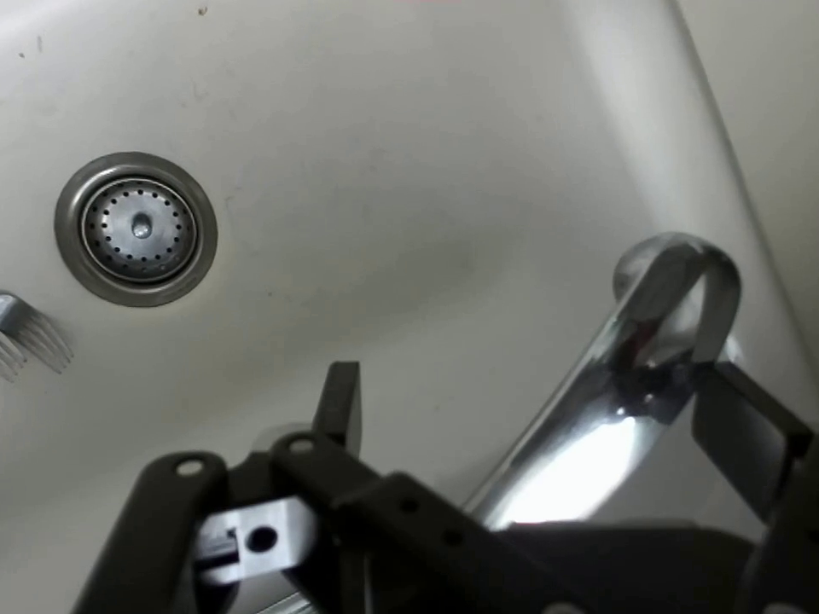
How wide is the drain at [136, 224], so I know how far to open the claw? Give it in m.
0.115

